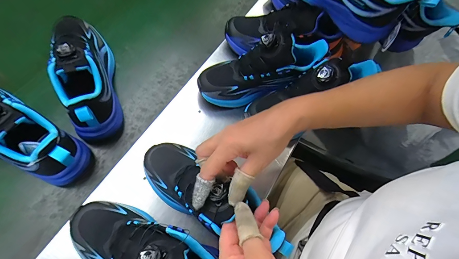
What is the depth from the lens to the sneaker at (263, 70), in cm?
44.8
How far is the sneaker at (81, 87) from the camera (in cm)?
44.8
